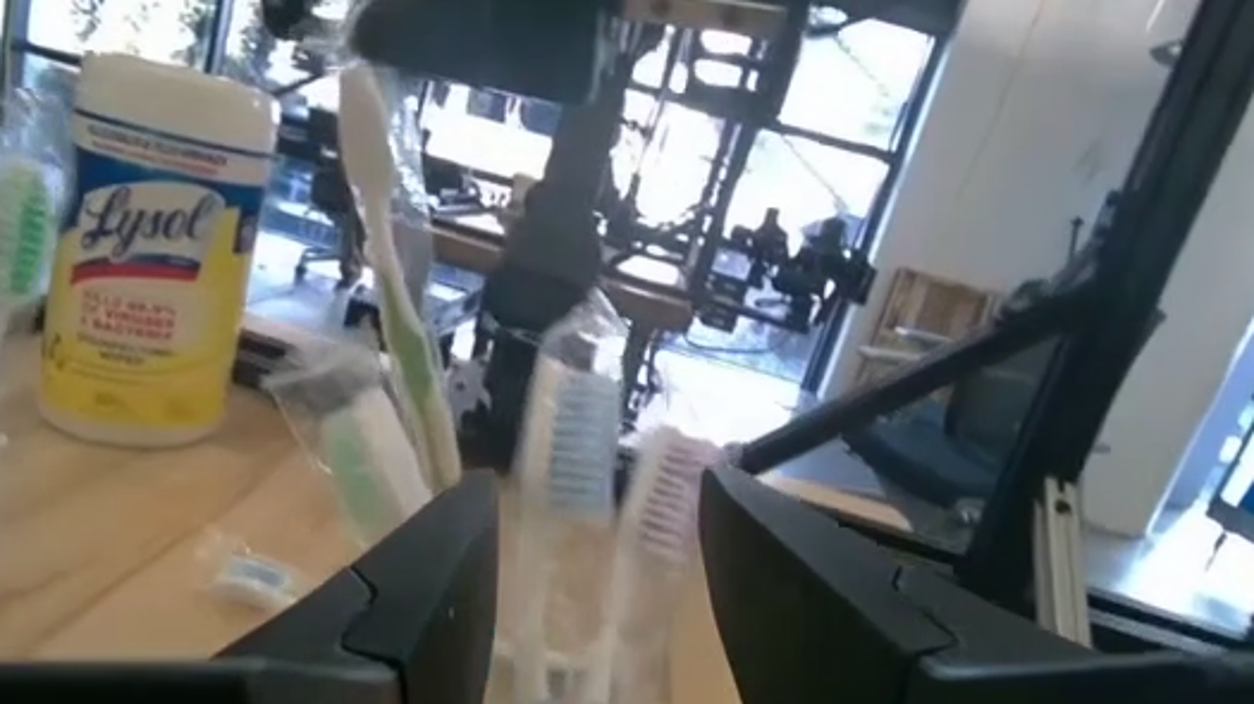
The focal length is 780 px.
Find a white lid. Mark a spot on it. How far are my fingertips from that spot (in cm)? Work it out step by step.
Where the fingertips would meet: pixel (609, 488), depth ~ 11.0 cm
White lid: pixel (175, 99), depth ~ 40.0 cm
Ahead = object depth - fingertip depth = 40.0 - 11.0 = 29.0 cm
Right of the fingertips ~ -19.8 cm
Down from the fingertips ~ -15.1 cm
Straight-line distance = sqrt(ahead**2 + right**2 + down**2) = sqrt(29.0**2 + (-19.8)**2 + (-15.1)**2) = 38.2 cm
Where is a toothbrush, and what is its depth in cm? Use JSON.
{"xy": [15, 215], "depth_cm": 15.5}
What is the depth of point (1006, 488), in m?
0.527
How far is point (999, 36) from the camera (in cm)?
401.6
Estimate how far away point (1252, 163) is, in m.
3.414
